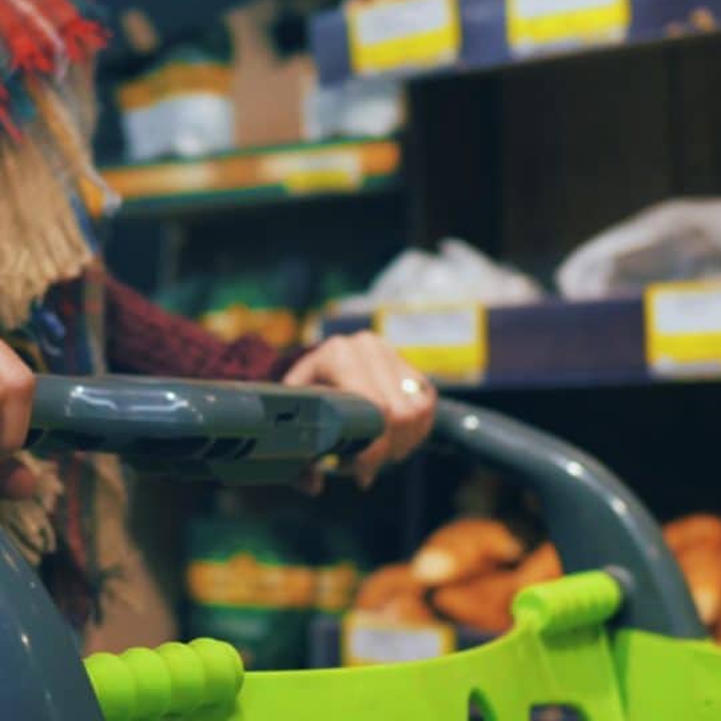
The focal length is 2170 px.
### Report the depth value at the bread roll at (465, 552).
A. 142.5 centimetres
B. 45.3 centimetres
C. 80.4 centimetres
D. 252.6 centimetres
D. 252.6 centimetres

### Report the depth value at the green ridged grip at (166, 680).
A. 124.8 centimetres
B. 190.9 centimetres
A. 124.8 centimetres

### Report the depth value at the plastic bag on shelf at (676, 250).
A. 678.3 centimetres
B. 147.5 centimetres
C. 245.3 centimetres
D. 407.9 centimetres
C. 245.3 centimetres

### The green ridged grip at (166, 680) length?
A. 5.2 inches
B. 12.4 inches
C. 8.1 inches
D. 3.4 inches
D. 3.4 inches

